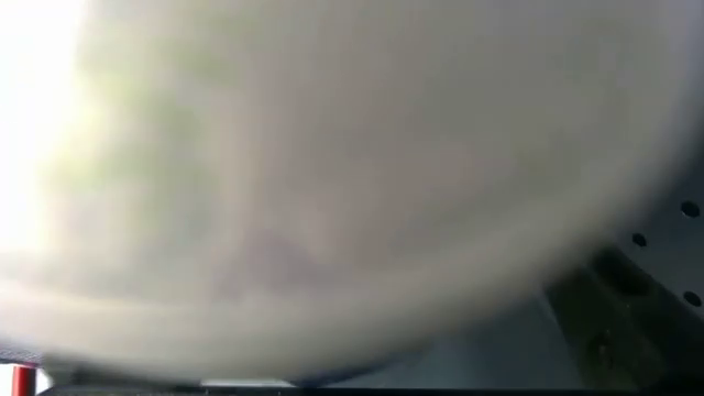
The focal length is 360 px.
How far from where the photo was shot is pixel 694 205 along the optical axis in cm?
12.6

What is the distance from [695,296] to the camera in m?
0.14

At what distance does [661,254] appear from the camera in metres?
0.14

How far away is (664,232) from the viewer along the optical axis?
13.7 cm
